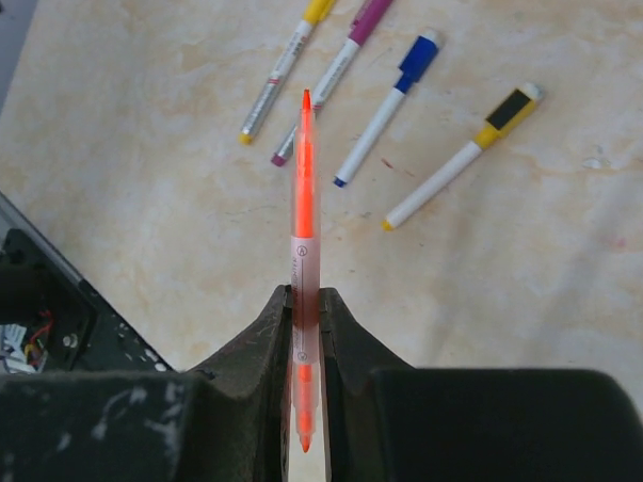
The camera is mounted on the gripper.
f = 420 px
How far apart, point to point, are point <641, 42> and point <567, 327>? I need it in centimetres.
About 14.7 cm.

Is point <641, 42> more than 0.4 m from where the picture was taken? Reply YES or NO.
NO.

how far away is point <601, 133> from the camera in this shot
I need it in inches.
About 8.3 in.

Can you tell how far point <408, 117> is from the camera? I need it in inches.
About 10.4 in.

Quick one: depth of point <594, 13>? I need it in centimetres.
About 21.7 cm.

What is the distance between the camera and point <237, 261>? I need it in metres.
About 0.323 m.

